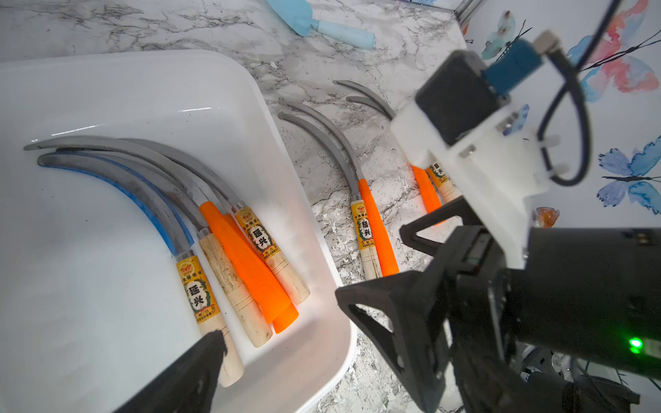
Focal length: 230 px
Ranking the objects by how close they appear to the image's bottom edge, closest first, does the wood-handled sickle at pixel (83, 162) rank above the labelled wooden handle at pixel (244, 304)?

No.

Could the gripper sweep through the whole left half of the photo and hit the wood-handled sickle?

Yes.

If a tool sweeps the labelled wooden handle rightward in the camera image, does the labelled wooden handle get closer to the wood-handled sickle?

No.

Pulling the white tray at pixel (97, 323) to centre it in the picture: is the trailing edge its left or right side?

Left.

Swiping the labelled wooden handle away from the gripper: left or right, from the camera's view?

Left.

